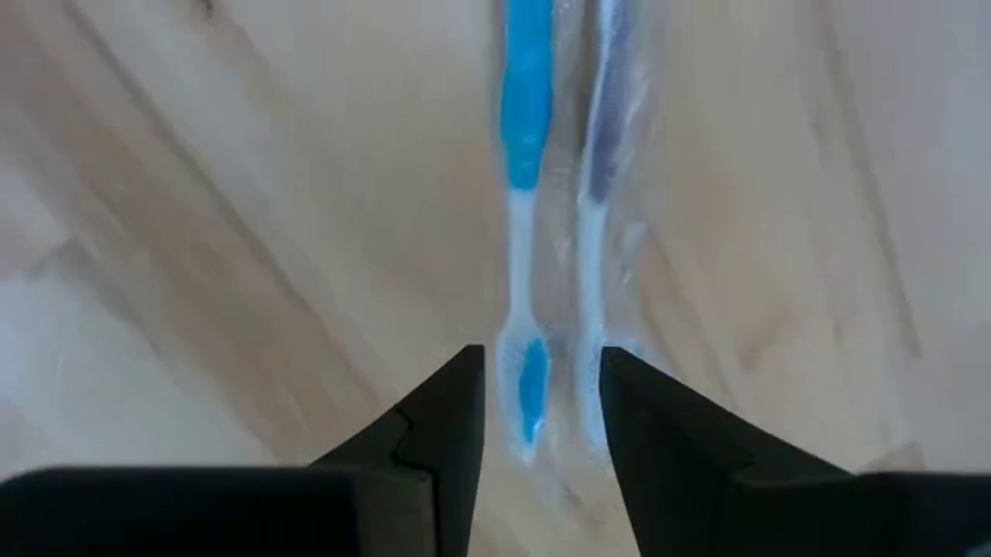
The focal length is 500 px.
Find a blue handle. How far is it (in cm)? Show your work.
Pixel: (528, 95)
Endpoints: (502, 95), (552, 95)
Apparent span = 552 - 502 = 50 px
Actual span ≈ 1.2 cm
Distance from the camera = focal length * actual span / apparent span = 500 * 1.2 / 50 = 12.0 cm
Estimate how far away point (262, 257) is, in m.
0.126
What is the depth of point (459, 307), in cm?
13.6
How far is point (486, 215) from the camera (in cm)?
12.9
